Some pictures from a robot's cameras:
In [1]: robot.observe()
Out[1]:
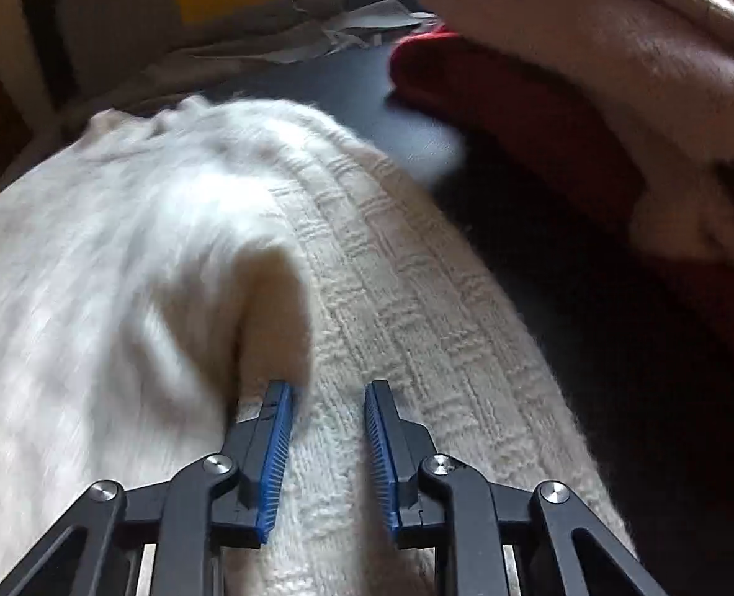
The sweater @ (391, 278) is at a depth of 5.6 inches.
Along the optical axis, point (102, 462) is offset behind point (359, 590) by 0.8 inches.
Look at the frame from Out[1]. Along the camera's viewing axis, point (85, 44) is 25.6 inches out.
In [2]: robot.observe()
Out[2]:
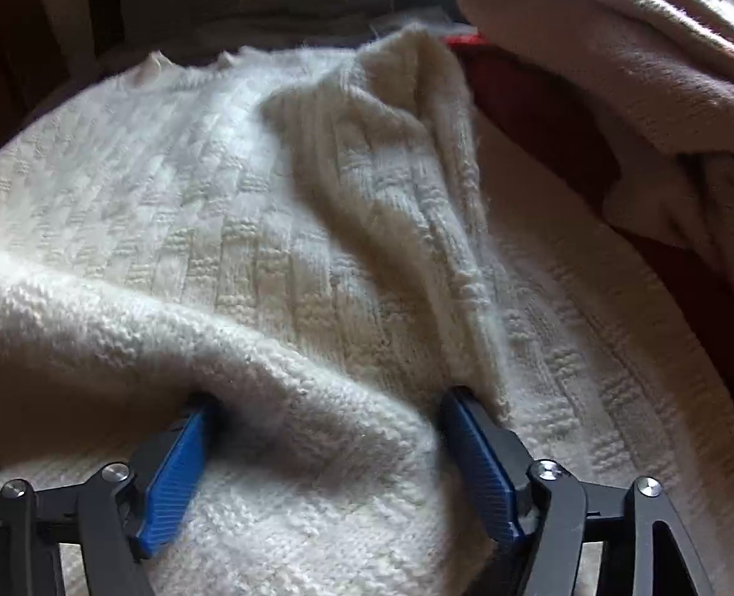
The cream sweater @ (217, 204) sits 6.5 inches from the camera.
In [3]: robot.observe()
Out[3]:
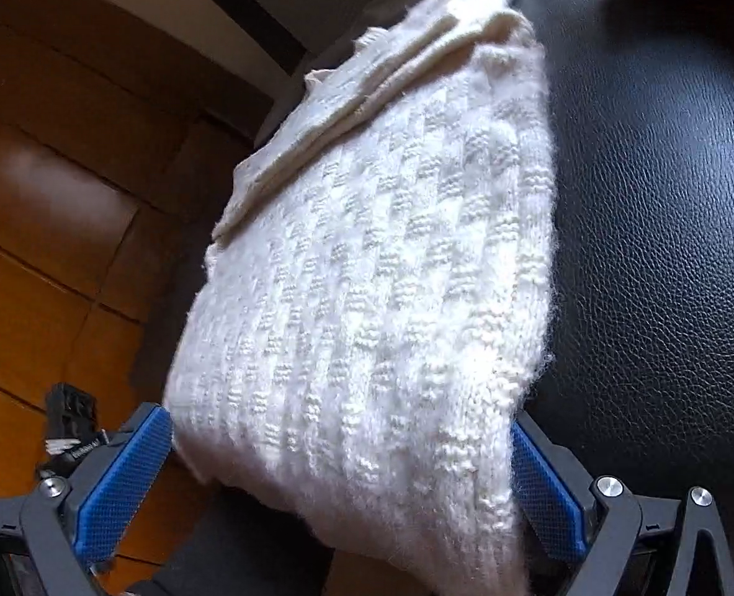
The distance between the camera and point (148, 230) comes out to 43.1 inches.
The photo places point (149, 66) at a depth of 45.8 inches.
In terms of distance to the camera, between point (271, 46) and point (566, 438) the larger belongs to point (271, 46).
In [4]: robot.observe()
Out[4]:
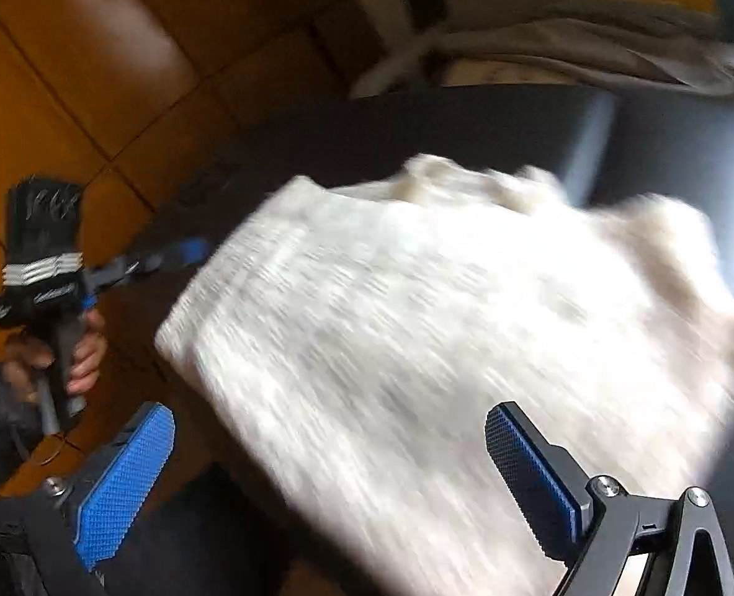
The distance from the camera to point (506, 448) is 3.9 inches.
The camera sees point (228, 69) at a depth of 38.8 inches.
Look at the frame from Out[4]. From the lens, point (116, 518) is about 2.6 inches away.
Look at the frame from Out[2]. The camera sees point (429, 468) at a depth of 4.0 inches.
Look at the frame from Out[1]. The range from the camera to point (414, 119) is 9.1 inches.
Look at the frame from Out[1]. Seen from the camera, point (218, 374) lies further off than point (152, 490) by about 2.1 inches.
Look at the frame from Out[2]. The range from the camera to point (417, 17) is 25.3 inches.
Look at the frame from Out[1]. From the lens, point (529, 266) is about 5.9 inches away.
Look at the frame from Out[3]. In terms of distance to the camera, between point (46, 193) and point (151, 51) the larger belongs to point (151, 51).
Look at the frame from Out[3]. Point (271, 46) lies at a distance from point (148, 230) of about 30.8 inches.
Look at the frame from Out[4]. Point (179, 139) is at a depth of 37.3 inches.
